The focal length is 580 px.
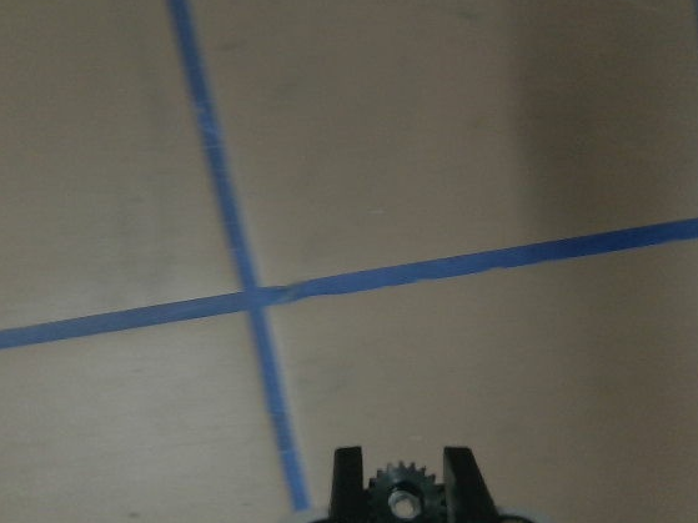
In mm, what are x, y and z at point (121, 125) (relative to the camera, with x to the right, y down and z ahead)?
(-109, -65, 283)

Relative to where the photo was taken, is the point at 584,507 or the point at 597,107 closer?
the point at 597,107

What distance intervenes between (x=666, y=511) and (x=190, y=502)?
0.849 feet

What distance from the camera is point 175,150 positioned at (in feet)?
0.931

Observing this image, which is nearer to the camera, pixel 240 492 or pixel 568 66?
pixel 568 66

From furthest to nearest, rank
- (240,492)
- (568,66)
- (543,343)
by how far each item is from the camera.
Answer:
(240,492) → (543,343) → (568,66)

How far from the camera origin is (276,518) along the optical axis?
31.7cm

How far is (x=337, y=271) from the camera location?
11.45 inches

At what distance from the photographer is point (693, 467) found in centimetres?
30.1

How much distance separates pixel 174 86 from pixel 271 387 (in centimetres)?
15.7

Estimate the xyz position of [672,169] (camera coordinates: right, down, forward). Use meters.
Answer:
(0.154, -0.044, 0.275)

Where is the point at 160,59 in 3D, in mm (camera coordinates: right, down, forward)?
(-88, -95, 276)

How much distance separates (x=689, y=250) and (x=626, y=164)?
54mm

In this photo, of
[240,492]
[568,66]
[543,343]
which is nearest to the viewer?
[568,66]

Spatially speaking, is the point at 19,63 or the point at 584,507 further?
the point at 584,507

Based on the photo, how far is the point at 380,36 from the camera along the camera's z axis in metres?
0.270

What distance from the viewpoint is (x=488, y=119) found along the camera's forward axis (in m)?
0.275

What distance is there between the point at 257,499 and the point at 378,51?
24.0 centimetres

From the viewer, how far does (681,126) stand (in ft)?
0.891

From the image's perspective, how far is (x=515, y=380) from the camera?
0.974 ft

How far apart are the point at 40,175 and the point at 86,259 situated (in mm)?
46

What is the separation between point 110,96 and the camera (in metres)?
0.281

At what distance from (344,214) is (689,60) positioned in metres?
0.175
